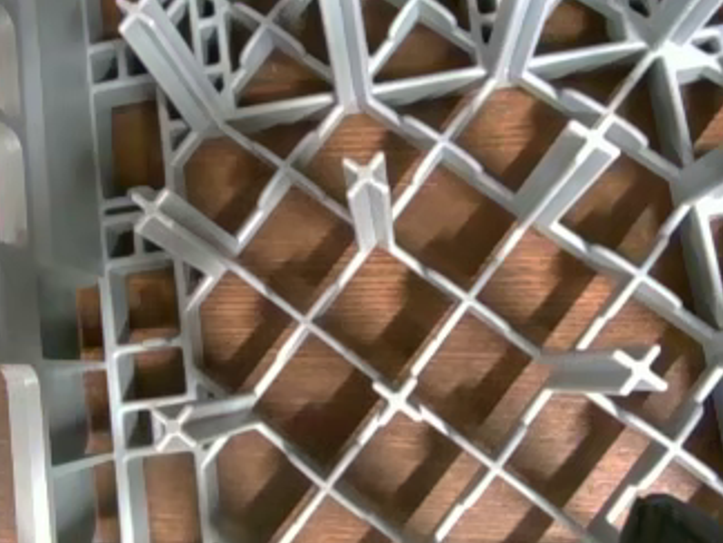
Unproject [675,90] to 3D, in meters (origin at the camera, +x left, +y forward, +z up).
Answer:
(-0.102, 0.250, 0.060)

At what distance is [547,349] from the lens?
25.9cm

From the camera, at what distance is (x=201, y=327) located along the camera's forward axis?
26.6 centimetres

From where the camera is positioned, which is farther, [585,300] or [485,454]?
[585,300]

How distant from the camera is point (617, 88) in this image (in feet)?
0.859

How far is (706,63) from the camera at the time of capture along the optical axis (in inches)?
9.88

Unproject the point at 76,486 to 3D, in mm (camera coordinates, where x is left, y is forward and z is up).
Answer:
(93, 227, -70)

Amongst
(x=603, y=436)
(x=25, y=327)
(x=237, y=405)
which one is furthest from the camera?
(x=603, y=436)

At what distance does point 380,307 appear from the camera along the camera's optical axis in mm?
264

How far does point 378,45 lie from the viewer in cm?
26.9

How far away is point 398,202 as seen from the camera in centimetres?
25.4

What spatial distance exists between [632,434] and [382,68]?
0.155 metres

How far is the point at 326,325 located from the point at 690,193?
126 millimetres

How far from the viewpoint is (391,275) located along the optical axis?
0.868 feet

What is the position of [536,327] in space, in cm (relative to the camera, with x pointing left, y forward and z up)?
(-6.0, 26.1, -1.9)

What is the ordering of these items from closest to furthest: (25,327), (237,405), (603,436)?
(25,327) → (237,405) → (603,436)

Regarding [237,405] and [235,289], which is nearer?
[237,405]

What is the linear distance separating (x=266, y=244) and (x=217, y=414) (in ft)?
0.287

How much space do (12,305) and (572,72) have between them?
0.201 m

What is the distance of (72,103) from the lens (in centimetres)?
24.8

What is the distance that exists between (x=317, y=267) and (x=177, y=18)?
0.108 meters

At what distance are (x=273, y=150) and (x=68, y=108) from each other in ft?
0.244
